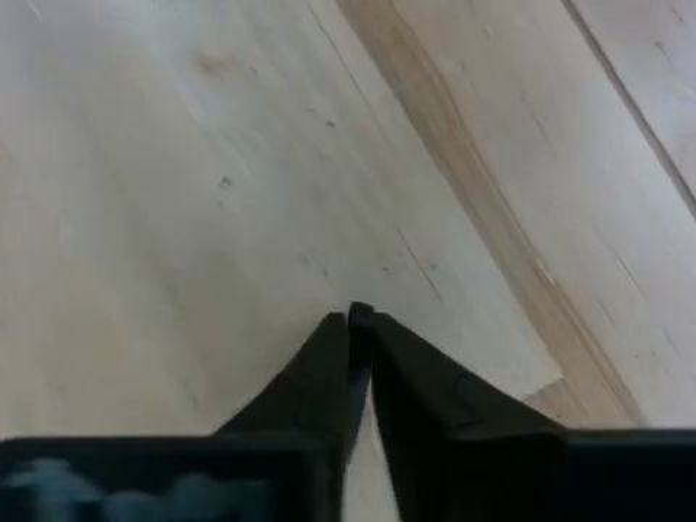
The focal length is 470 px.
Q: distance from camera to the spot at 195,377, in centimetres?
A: ~11.6 centimetres
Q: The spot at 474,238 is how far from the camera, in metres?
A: ~0.112 metres
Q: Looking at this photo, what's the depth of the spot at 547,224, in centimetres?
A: ~11.2 centimetres
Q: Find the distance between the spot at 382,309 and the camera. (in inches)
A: ~4.5 inches
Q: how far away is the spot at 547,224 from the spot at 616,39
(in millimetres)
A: ~44 millimetres
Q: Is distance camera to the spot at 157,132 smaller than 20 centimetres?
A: Yes
